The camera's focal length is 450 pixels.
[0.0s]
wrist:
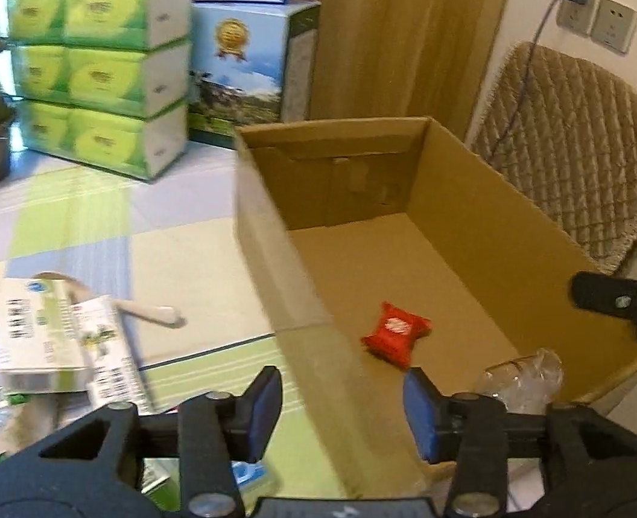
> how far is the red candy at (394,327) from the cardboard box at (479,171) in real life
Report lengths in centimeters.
16.8 cm
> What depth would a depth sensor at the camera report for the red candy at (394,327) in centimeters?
36.9 cm
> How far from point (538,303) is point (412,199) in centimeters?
21.0 cm
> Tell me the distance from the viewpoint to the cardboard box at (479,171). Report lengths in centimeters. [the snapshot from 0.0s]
40.0 cm
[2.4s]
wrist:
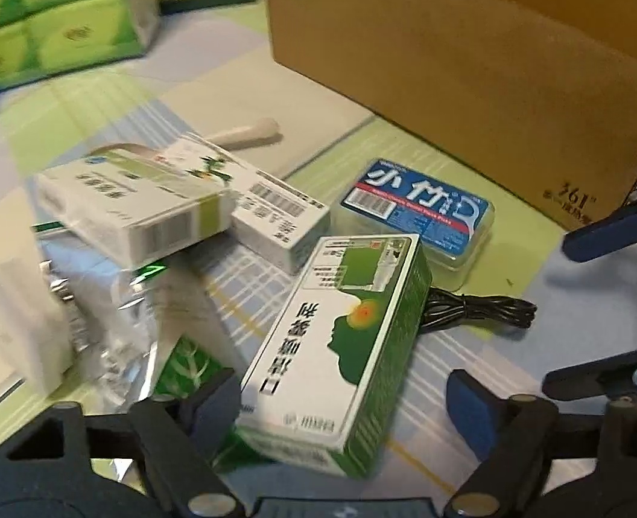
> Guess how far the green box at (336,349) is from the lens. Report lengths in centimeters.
17.6 cm
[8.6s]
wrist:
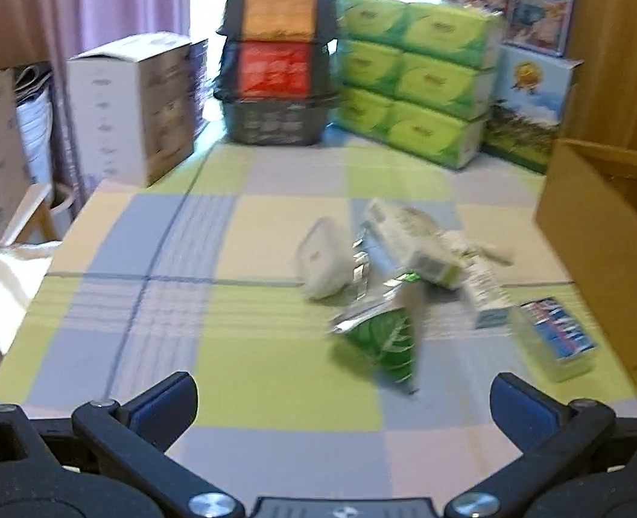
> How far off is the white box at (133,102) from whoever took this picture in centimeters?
51.2 cm
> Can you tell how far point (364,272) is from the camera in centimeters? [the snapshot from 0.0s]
45.5 cm
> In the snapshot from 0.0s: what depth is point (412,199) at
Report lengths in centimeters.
51.9 cm
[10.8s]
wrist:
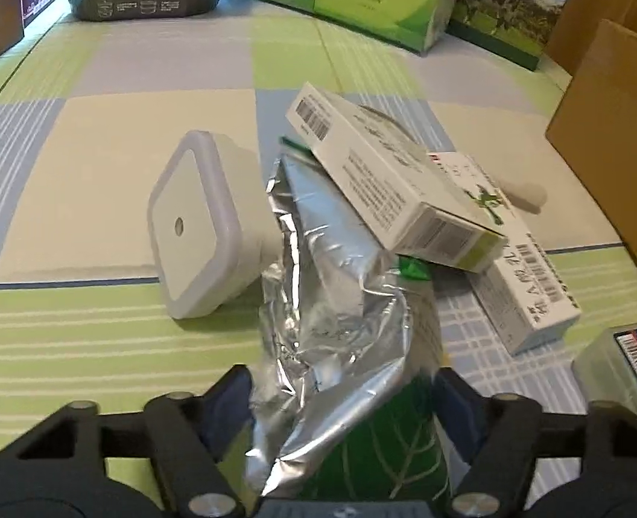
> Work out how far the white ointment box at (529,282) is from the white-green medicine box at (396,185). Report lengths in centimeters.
8.8 cm
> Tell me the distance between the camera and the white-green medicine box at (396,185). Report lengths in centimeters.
17.7 cm
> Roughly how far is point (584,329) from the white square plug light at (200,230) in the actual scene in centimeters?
21.1 cm
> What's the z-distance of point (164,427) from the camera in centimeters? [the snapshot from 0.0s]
9.5 cm
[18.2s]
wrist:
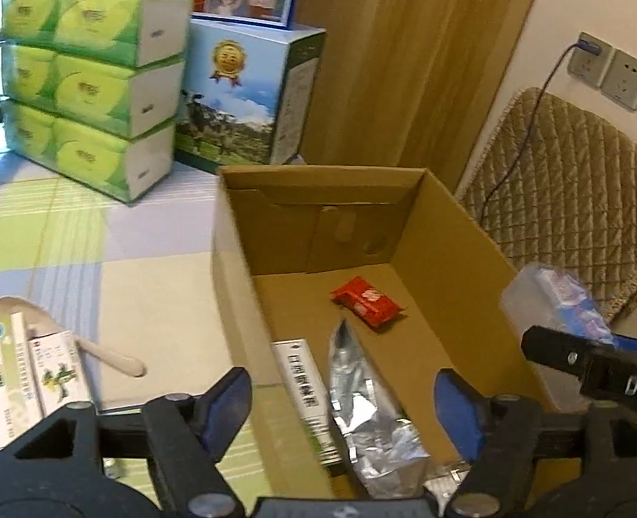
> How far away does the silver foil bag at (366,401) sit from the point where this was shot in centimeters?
29.7 cm
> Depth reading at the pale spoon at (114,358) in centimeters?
34.3 cm
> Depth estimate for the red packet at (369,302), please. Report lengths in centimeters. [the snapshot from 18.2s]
43.1 cm
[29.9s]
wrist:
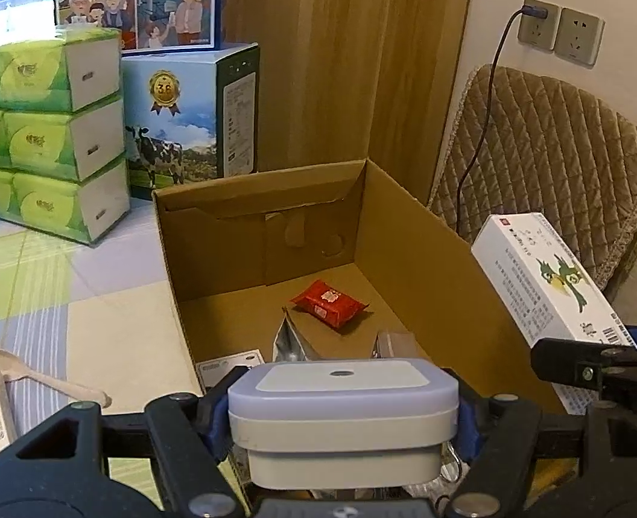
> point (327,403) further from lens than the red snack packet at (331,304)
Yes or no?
no
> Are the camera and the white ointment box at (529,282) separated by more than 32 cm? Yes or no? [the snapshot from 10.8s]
no
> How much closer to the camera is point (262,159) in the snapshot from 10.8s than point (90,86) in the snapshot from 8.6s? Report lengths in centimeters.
24.5 cm
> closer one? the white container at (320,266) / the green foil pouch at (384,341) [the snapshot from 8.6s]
the green foil pouch
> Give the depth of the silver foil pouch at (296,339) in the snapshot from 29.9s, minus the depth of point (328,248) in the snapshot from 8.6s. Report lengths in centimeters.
-10.3 cm
